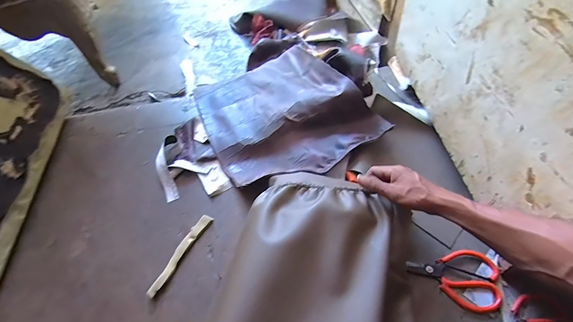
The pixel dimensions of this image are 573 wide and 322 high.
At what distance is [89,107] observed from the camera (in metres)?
1.057

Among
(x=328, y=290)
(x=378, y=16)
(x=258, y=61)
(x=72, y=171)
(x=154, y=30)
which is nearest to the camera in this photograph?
(x=328, y=290)

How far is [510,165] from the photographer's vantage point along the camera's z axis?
457 mm

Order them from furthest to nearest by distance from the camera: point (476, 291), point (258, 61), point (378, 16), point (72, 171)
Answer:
point (258, 61) → point (378, 16) → point (72, 171) → point (476, 291)

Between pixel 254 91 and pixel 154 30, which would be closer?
pixel 254 91

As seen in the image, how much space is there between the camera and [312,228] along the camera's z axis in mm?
487

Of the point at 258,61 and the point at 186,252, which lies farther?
the point at 258,61

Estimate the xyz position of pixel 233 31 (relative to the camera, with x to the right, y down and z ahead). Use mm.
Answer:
(-222, -544, 1242)

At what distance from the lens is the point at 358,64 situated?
0.672m

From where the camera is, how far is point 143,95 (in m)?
1.073

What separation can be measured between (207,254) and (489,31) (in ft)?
2.050

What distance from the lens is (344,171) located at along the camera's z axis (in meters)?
0.653

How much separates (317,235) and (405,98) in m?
0.475

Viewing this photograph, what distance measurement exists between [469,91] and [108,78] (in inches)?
44.35

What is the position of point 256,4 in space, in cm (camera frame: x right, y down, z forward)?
(-13.5, -70.4, 133.1)

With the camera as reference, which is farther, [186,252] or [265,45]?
[265,45]

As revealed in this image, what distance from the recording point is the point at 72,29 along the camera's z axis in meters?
0.916

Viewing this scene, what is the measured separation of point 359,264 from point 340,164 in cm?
23.7

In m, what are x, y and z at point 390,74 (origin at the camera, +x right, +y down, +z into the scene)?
(0.294, -0.244, 0.835)

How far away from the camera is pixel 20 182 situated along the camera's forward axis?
66.4 centimetres

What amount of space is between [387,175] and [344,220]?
0.368ft

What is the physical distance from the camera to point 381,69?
0.837 meters

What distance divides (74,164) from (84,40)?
18.35 inches
